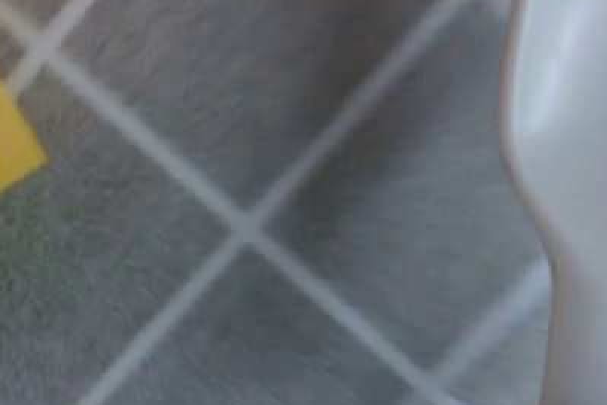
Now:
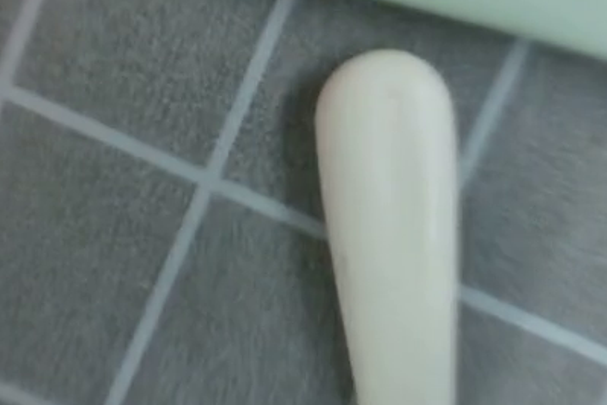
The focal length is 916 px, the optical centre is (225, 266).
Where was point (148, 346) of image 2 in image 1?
[517, 323]
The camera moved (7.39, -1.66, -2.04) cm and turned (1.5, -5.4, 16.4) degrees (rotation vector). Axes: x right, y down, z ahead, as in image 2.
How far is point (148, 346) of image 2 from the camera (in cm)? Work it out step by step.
In image 1: (517, 323)
Lens distortion: small
With the camera's turn undone = (517, 323) rotated by (-1.5, 5.4, -16.4) degrees = (622, 249)
Shift in x = 622 − 148 = 474 px
Pixels from centre = 622 − 225 = 397 px
Depth = (focal length × move right − pixels from centre × move ahead) ÷ shift = (916 × 7.39 − 397 × (-2.04)) ÷ 474 = (6769.24 − (-809.88)) ÷ 474 = 7579.12 ÷ 474 = 16.0 cm
